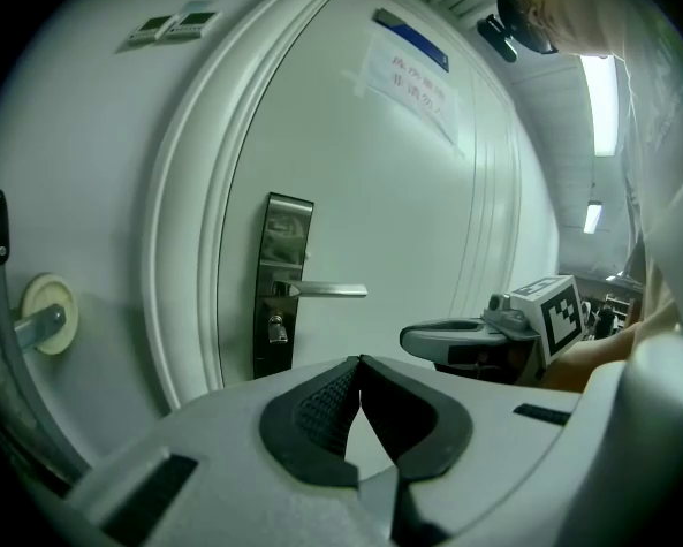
Guess how far the straight silver lever handle at 331,289 is from the lens. Measure in centimetres. Number only. Answer: 23.7
What is the distance between the camera and the point at 251,316 (centimetres)? Number only. Answer: 26.5
Please compute the straight-line distance between the point at 363,199 and the small metallic key at 277,327. Measure in centimetres. Number only. Answer: 26.0
At what distance from the camera does the tall polished steel lock plate at 285,235 appear (centimetres)? Number only. Answer: 25.3
The white panelled door at 371,206 is how far from the camera (centimetres)? Number only. Answer: 30.6
Depth reading at the small metallic key at 277,327 (centimetres)? Number only. Answer: 25.4
How far from the tall polished steel lock plate at 285,235 is the straight silver lever handle at 331,289 (centimetres)? Number only. Answer: 10.8
